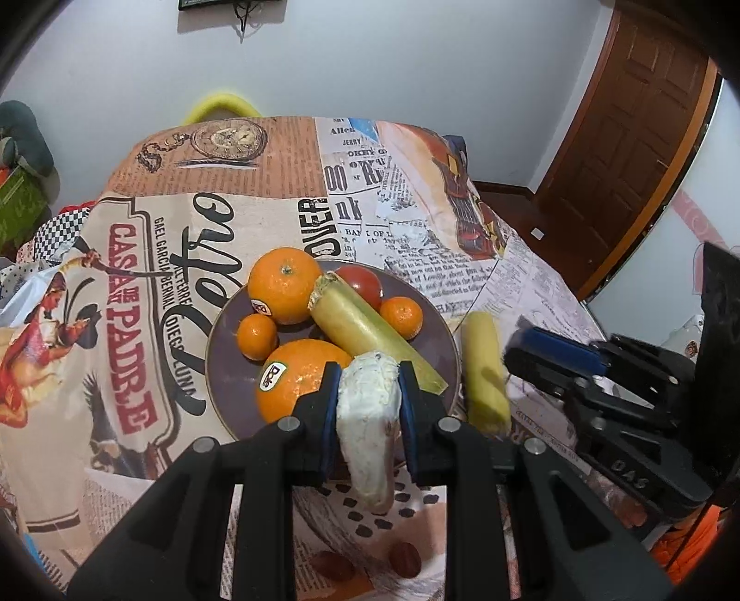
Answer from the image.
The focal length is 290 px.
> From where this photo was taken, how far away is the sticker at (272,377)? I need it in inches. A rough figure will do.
6 inches
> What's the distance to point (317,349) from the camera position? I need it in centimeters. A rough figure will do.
16 centimeters
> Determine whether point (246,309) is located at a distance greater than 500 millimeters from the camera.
no
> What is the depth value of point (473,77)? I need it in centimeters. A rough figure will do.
105 centimeters
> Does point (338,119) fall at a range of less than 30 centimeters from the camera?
no
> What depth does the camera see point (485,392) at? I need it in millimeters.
196 millimeters
